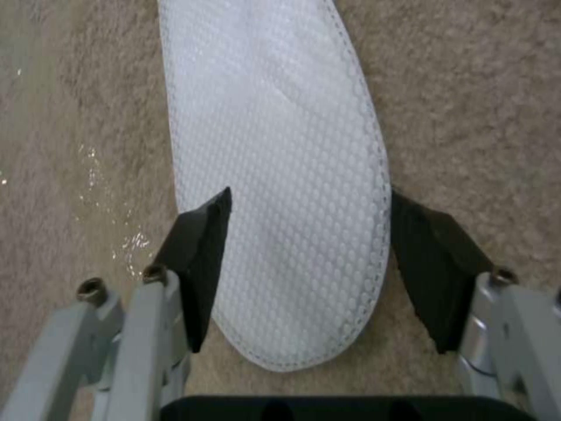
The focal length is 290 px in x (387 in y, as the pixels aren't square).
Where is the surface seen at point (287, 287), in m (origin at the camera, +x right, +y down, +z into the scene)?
(0.002, 0.027, 0.130)

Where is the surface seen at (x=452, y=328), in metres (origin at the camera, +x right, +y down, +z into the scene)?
(0.049, 0.026, 0.081)

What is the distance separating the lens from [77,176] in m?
0.202

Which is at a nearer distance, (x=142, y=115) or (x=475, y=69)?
(x=475, y=69)

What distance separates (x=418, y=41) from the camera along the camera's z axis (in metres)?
0.116

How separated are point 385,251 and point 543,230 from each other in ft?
0.166

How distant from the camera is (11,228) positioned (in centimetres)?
23.3

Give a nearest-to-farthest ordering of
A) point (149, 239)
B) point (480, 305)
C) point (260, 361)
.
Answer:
point (480, 305) → point (260, 361) → point (149, 239)

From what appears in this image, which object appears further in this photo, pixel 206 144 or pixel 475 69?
pixel 206 144

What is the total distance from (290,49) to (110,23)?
0.148 metres

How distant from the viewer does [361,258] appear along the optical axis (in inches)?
4.68

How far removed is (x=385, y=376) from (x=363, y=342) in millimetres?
13

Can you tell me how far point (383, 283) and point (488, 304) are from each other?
49 mm

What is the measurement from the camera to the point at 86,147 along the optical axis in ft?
0.657

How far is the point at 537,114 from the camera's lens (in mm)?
99

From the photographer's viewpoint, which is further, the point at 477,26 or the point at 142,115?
the point at 142,115

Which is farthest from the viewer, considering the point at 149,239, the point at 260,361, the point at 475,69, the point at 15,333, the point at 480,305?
the point at 15,333

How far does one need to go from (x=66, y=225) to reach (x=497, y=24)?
10.31 inches

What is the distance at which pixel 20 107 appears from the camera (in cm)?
24.1

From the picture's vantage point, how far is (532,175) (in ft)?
0.321

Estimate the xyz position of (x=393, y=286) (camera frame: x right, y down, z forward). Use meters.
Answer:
(0.046, 0.024, 0.118)

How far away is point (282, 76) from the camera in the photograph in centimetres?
13.5

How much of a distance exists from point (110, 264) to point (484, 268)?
19.6cm
